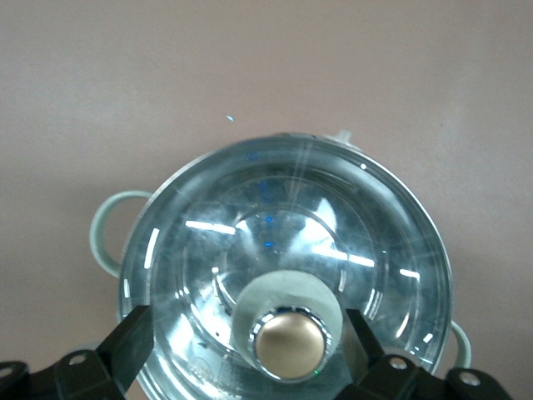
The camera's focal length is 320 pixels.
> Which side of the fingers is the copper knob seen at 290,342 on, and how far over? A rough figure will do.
right 2cm
